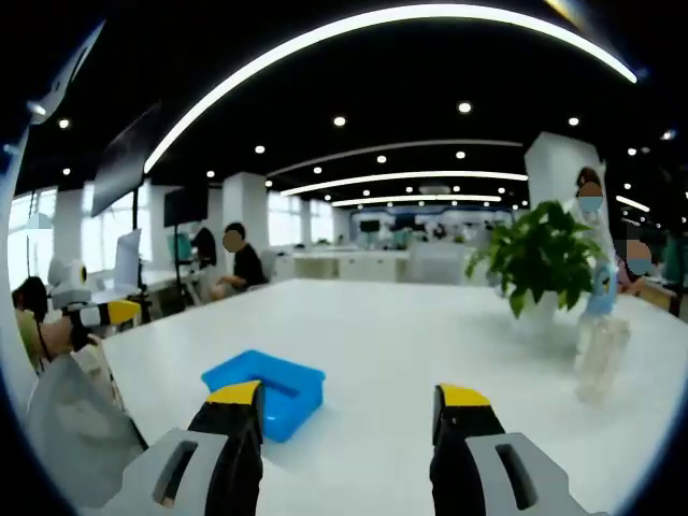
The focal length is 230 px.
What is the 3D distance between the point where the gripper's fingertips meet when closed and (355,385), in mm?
267

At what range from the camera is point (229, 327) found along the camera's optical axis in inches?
24.33

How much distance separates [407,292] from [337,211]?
16.028ft

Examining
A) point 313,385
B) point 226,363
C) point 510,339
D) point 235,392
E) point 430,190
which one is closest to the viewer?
point 235,392

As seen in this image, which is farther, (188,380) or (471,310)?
(471,310)

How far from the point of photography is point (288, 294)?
3.417 feet

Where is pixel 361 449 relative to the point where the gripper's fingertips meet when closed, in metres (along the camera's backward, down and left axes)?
(-0.094, 0.150, -0.014)

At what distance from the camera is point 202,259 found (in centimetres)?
207.0

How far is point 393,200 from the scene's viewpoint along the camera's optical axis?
507.8cm

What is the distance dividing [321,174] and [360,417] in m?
5.230

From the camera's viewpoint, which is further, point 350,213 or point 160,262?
point 350,213

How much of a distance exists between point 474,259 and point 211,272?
2516 mm

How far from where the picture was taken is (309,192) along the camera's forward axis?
5422 mm

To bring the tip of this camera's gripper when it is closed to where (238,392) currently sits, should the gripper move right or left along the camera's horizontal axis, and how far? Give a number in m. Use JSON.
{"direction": "left", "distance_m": 0.053}

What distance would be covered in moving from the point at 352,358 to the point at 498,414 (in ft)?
1.013

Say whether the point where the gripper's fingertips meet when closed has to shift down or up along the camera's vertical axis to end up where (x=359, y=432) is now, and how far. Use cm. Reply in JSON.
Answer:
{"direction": "down", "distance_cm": 14.5}

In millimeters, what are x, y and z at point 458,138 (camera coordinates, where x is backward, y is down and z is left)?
(-2824, -2198, -1774)

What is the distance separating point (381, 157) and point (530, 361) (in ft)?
14.409

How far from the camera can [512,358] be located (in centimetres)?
36.8

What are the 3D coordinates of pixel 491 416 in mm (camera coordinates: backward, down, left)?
(-61, 53, -54)

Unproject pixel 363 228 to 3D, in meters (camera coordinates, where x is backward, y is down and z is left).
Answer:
(-5.164, -1.098, -0.390)

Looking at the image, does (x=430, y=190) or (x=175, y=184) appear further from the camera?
(x=430, y=190)

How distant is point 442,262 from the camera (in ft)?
5.018

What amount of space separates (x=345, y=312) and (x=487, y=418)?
70.3 centimetres

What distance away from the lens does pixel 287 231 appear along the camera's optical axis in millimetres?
5366

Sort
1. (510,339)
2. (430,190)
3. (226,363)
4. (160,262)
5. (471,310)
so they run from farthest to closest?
(430,190), (160,262), (471,310), (510,339), (226,363)

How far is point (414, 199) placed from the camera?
4.891 m
